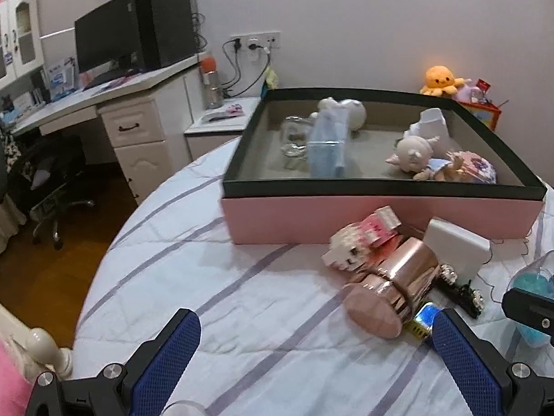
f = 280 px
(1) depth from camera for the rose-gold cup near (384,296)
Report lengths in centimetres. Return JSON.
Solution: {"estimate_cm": 14.6}
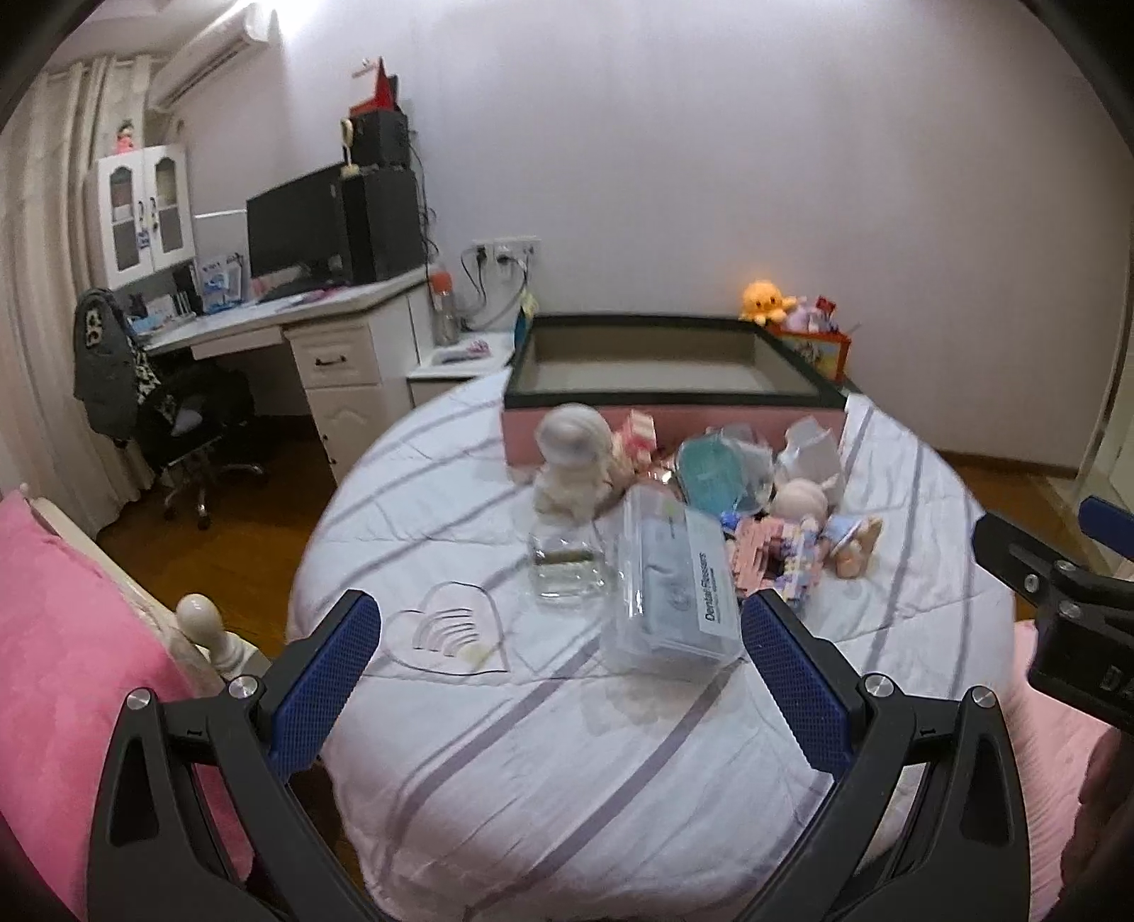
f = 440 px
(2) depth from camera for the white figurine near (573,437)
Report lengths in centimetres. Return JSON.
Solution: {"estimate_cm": 27.4}
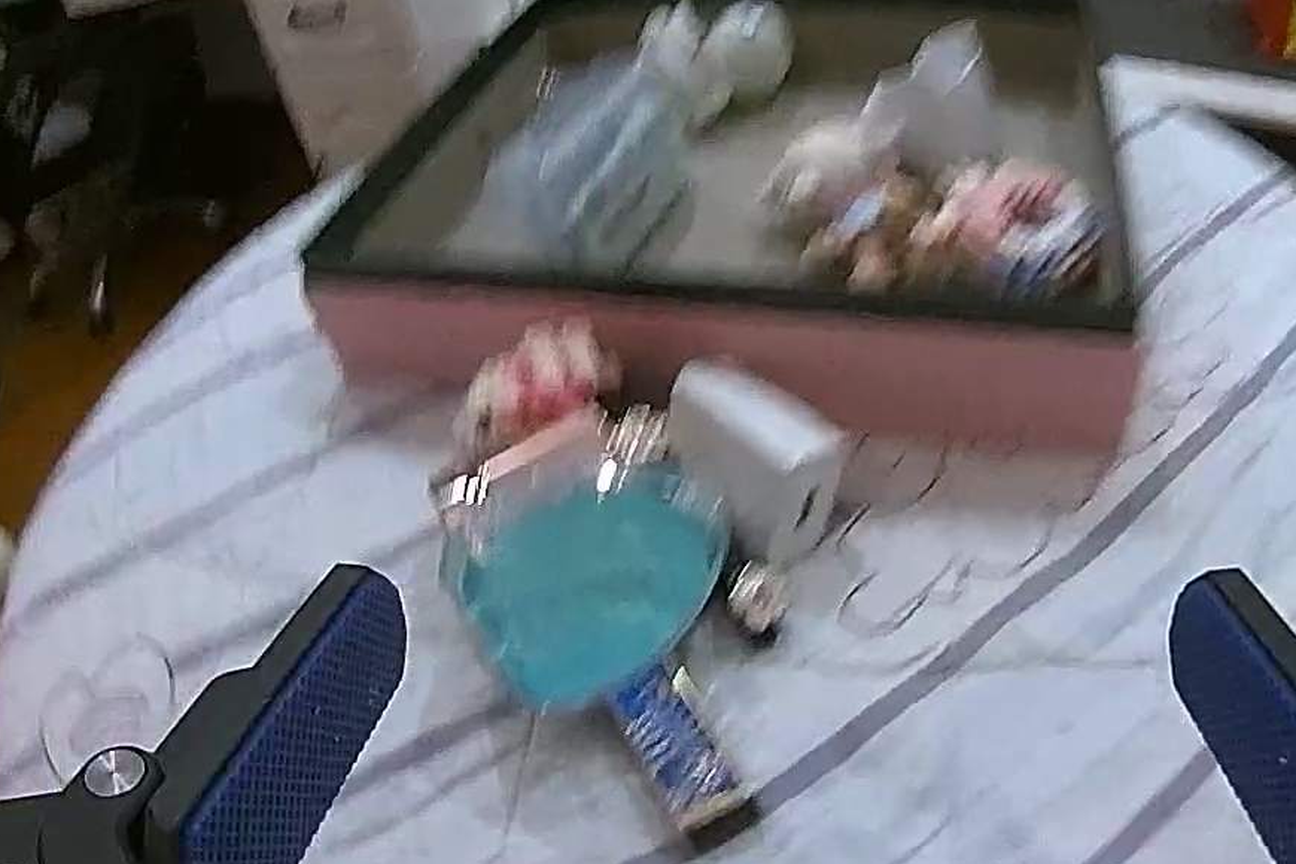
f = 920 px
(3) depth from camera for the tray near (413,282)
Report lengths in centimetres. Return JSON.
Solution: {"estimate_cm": 28.9}
